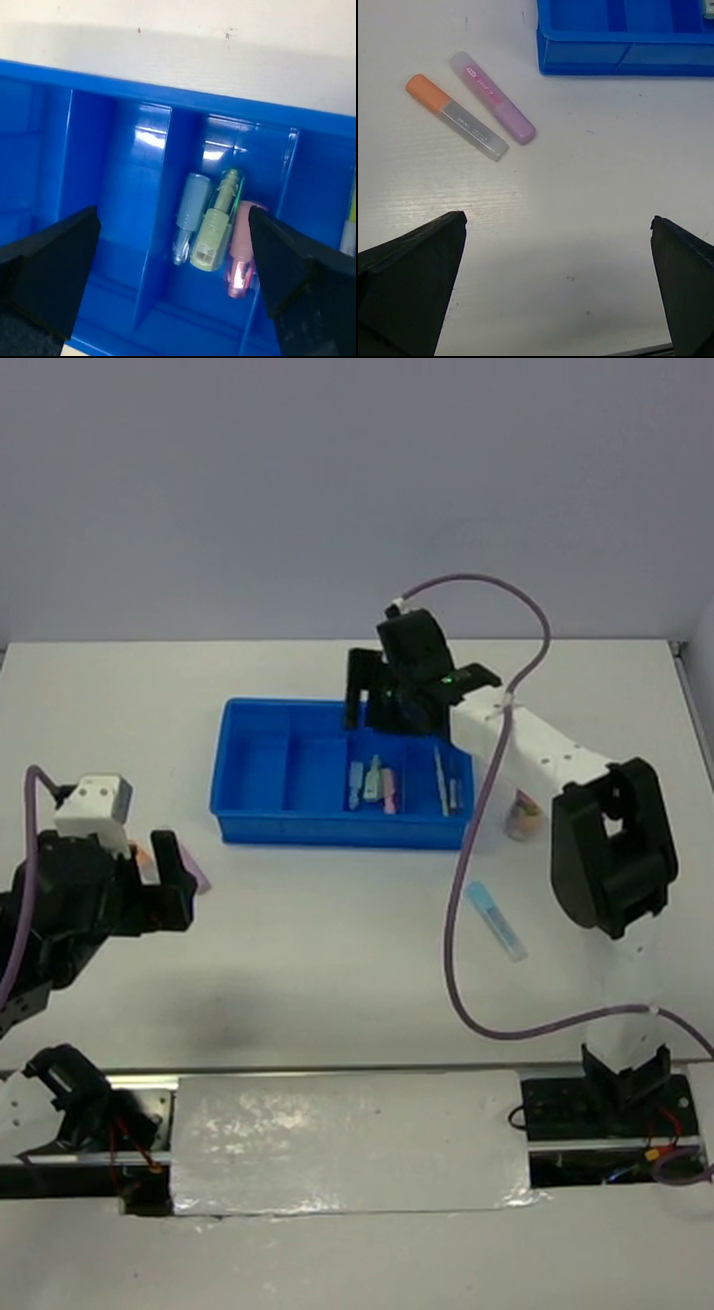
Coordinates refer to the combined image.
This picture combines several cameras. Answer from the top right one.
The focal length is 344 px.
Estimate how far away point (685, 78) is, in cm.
41.4
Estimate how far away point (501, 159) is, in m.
0.364
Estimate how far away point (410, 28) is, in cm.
36.6
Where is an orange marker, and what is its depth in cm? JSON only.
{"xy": [457, 118], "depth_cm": 34.8}
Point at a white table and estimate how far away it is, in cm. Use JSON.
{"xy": [578, 233], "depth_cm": 36.7}
